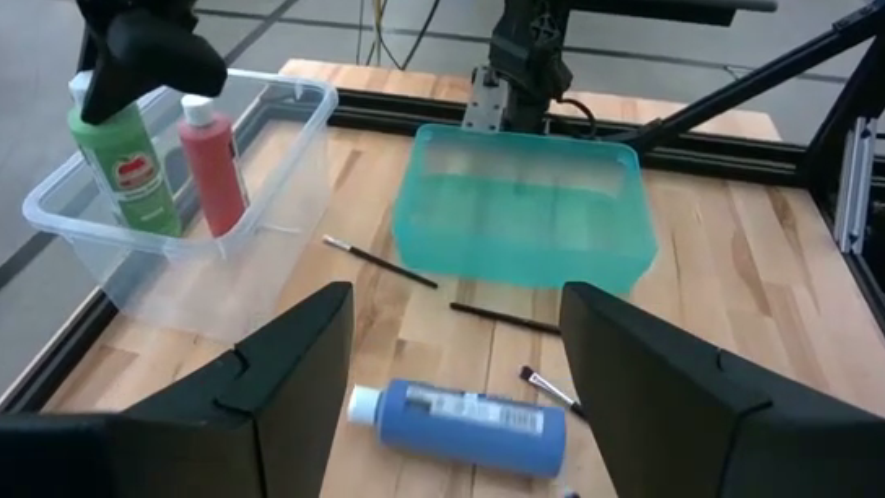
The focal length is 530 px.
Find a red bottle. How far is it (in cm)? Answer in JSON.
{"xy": [210, 168], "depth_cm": 49.5}
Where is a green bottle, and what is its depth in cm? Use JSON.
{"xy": [129, 161], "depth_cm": 41.0}
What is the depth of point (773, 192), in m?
0.647
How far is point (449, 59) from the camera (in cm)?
270.6
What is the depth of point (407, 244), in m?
0.531
